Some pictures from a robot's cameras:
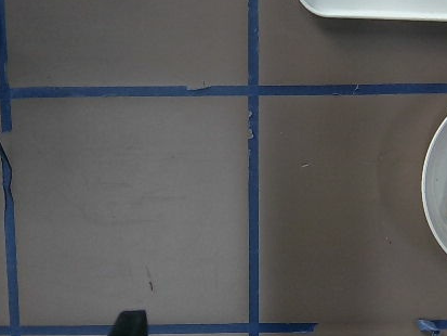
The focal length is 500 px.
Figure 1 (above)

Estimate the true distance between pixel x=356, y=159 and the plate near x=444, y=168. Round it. Around 0.08 metres.
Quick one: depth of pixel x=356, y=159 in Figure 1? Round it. That's 0.48 metres.
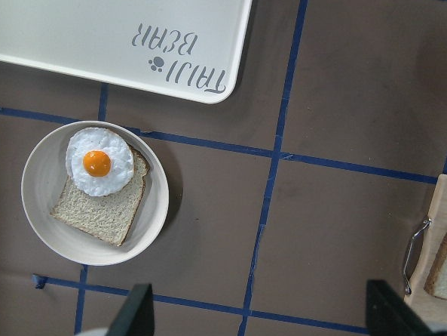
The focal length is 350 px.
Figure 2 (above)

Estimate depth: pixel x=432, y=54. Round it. Depth: 0.45 metres.
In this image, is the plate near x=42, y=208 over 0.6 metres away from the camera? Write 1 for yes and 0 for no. 0
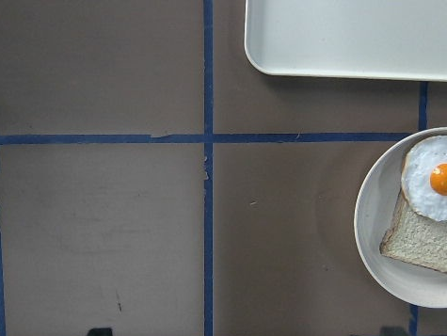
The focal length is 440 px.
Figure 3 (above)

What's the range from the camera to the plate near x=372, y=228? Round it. About 0.49 metres.
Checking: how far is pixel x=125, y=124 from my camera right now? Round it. The camera is 0.48 metres from pixel x=125, y=124.
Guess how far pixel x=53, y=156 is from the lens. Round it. Close to 0.48 metres.
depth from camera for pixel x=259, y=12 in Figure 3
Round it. Somewhere near 0.48 metres.
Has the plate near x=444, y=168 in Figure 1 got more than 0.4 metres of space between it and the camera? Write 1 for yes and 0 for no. 1
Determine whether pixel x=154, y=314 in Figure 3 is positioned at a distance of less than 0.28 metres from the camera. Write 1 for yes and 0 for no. 0
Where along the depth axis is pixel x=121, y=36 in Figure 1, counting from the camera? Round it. Roughly 0.48 metres.
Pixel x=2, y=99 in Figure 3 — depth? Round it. Close to 0.47 metres.
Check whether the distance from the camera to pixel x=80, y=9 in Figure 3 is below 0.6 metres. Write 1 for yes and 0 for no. 1
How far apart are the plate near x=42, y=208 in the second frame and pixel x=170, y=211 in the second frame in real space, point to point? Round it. 0.18 metres
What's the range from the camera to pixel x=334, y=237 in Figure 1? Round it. The depth is 0.50 metres.
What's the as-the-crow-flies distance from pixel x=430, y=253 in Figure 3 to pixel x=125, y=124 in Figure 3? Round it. That's roughly 0.37 metres.
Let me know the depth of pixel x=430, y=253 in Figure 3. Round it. Looks like 0.49 metres.
